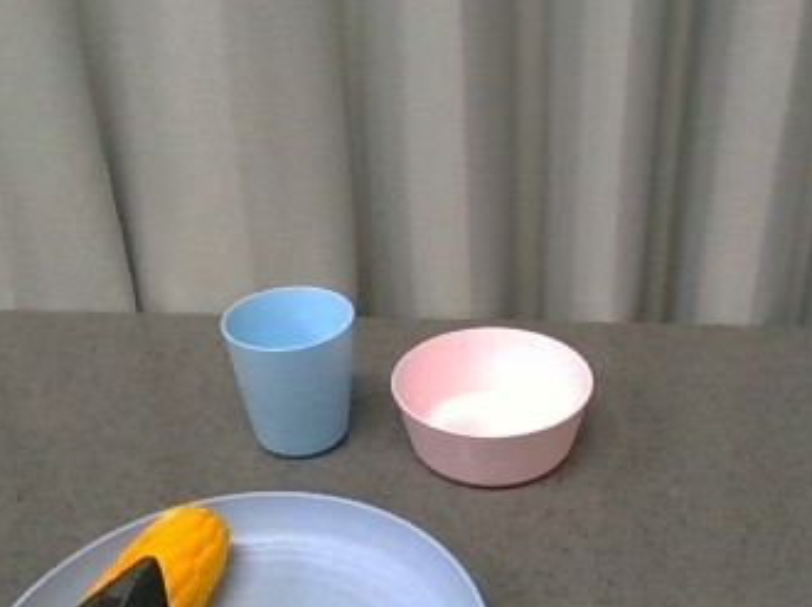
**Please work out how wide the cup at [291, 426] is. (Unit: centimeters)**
around 6.6 cm

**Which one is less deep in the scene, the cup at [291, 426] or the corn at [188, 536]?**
the corn

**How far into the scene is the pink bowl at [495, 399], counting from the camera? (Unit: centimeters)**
around 63.5 cm

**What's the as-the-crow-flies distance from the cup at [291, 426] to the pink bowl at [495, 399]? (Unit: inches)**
around 5.3 in

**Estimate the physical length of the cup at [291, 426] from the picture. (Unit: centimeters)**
around 10.4 cm

